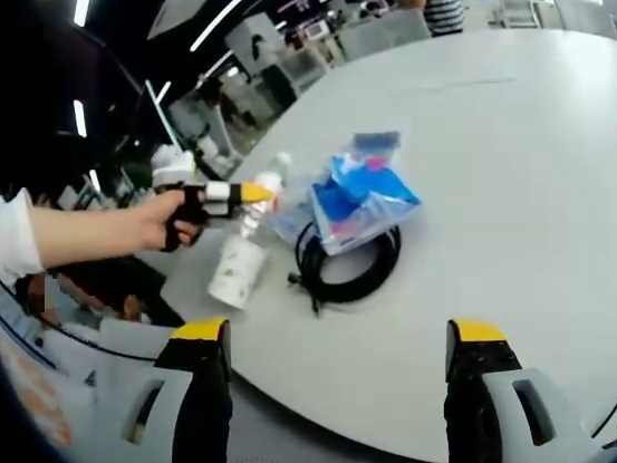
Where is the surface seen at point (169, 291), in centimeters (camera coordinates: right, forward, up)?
(-32.4, 46.6, -14.3)

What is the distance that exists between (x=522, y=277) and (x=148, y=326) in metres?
0.481

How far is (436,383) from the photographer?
0.131 meters

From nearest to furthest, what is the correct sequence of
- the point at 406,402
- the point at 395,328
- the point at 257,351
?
the point at 406,402
the point at 395,328
the point at 257,351

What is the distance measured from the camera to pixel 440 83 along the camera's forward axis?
0.372 metres

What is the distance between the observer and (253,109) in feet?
13.262

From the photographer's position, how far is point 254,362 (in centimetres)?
23.6

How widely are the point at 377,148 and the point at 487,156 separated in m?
0.157

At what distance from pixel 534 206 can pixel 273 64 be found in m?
3.429

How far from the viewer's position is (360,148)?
1.142 feet

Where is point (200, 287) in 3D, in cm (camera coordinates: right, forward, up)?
(-19.9, 39.3, -10.4)

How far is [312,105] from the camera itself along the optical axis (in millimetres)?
678

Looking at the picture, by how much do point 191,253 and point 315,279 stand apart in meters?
0.382

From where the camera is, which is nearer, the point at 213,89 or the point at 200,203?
the point at 200,203

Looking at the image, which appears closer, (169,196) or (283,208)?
(169,196)

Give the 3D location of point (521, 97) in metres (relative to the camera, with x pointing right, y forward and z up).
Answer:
(0.349, 0.221, 0.219)

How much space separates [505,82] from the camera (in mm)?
261

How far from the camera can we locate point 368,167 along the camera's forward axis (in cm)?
28.6

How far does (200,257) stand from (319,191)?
1.027 feet

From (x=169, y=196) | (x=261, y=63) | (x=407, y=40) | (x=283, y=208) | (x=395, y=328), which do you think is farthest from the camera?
(x=261, y=63)

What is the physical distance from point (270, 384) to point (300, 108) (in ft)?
2.547

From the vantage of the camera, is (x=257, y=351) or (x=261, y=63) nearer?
(x=257, y=351)

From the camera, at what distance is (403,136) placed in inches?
12.97
